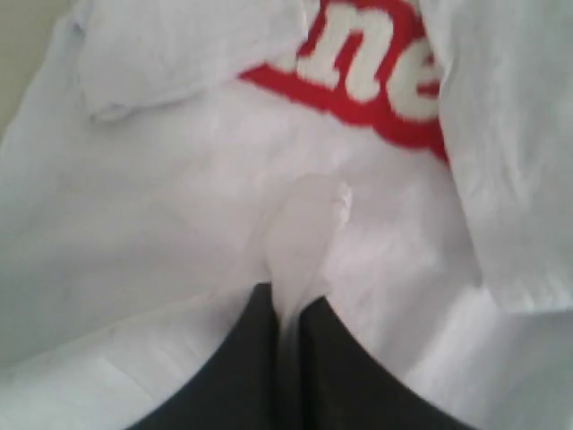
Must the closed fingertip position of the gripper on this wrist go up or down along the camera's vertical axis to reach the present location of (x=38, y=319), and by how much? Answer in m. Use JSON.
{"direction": "down", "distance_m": 0.047}

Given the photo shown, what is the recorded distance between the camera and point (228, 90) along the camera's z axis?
29.1cm

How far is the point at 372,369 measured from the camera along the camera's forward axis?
0.076 meters

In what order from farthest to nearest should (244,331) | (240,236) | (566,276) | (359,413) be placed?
1. (240,236)
2. (566,276)
3. (244,331)
4. (359,413)

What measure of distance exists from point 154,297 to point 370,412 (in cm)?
22.0

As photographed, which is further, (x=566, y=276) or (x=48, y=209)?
(x=48, y=209)

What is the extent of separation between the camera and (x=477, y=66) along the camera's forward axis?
0.720ft

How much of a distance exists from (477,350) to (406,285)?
0.043 m

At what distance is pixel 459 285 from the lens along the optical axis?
0.217 metres

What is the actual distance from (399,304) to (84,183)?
0.228m

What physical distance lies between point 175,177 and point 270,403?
234mm

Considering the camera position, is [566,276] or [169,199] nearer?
[566,276]

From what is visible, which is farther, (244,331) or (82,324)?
(82,324)

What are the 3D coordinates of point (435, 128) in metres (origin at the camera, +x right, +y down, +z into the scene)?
(0.080, -0.036, 0.235)

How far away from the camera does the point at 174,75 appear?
29.1 cm

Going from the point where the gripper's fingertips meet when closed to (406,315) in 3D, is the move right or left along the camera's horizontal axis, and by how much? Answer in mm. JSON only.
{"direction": "right", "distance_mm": 59}

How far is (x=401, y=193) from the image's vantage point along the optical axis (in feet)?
0.771

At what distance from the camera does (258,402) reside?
6.5cm

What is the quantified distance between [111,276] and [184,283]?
2.21 inches

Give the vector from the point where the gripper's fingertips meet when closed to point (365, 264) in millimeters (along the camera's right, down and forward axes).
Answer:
(40, 1, 109)

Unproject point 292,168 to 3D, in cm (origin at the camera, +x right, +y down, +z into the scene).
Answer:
(0.4, -1.7, 26.1)

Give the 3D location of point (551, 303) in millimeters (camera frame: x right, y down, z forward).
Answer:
(112, 45, 187)

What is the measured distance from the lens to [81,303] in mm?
284

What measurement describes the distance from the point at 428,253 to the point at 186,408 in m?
0.183

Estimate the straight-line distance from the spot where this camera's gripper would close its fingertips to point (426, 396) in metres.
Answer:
0.124

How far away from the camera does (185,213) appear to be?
0.276 meters

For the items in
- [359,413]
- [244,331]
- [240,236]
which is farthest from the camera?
[240,236]
